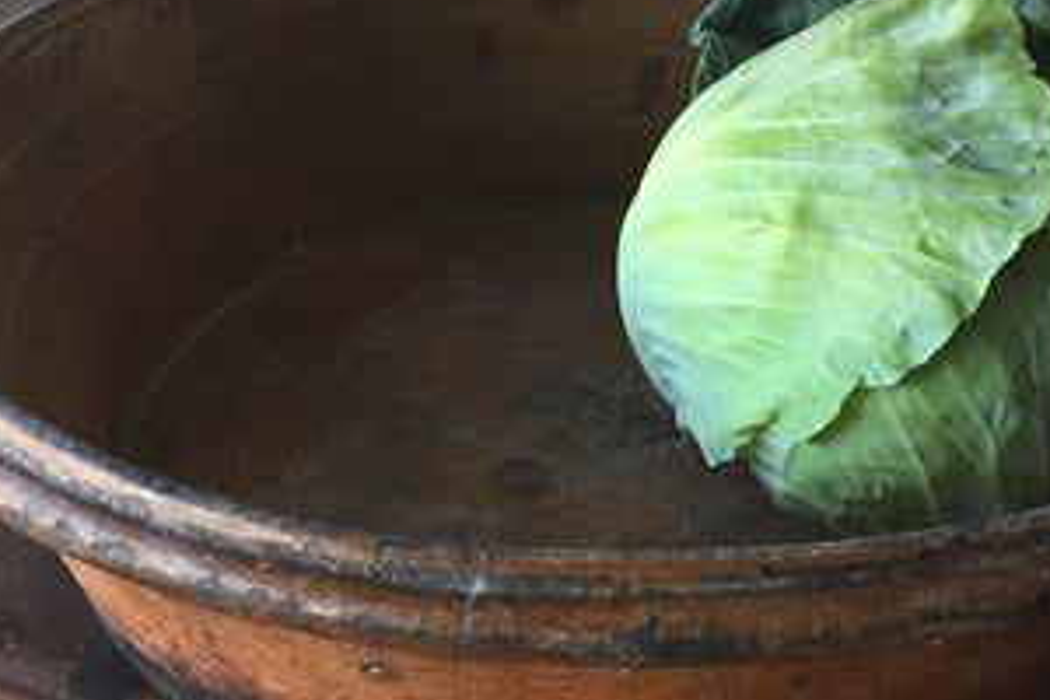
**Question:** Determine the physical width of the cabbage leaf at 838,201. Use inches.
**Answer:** 4.4

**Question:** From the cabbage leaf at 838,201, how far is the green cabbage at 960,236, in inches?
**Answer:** 1.8

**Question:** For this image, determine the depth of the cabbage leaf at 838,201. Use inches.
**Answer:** 33.2

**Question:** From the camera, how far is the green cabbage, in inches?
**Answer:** 32.2

